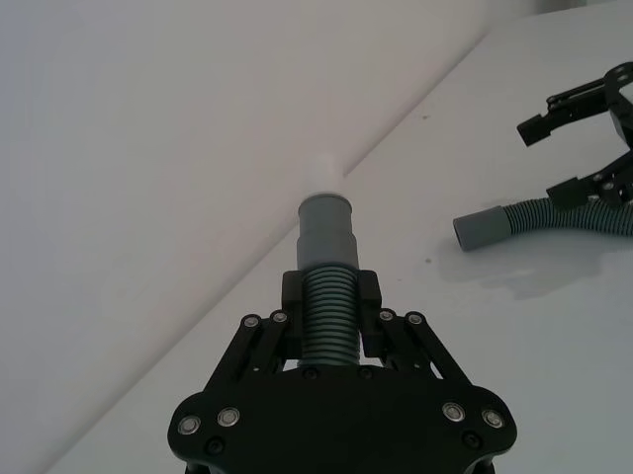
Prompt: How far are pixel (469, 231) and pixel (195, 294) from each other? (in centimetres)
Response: 27.8

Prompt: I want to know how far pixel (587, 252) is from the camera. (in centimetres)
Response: 29.5

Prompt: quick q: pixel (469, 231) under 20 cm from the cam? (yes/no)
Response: no

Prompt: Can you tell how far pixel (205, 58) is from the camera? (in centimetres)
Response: 35.0

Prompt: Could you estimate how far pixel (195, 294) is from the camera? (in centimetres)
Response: 41.2

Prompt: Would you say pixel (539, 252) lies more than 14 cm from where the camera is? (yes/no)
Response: yes

